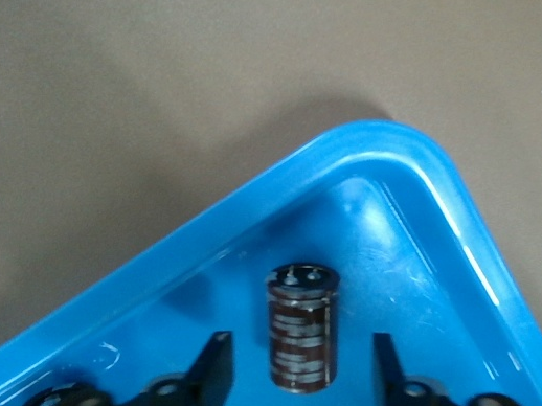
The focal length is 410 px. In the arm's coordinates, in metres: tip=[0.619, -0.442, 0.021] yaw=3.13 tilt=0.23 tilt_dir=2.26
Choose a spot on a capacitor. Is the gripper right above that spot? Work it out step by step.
Capacitor: at (302, 323)
Spot straight below the gripper: (301, 366)
Offset right in the picture ~ 0.001 m
Offset up in the picture ~ 0.026 m
Picture right, in the arm's axes = (cos(yaw), sin(yaw)) = (cos(3.13), sin(3.13)) = (-1.000, 0.012)
Picture up, in the arm's axes = (-sin(yaw), cos(yaw)) = (-0.012, -1.000)
Move = offset right * picture right + offset up * picture up = 0.001 * (-1.000, 0.012) + 0.026 * (-0.012, -1.000) = (-0.001, -0.026) m
Goal = tip + move = (0.619, -0.442) + (-0.001, -0.026) = (0.618, -0.468) m
Length of the move = sqrt((-0.001)**2 + (-0.026)**2) = 0.026 m
Lined up (within 0.02 m)? 0.026 >= 0.02, so no
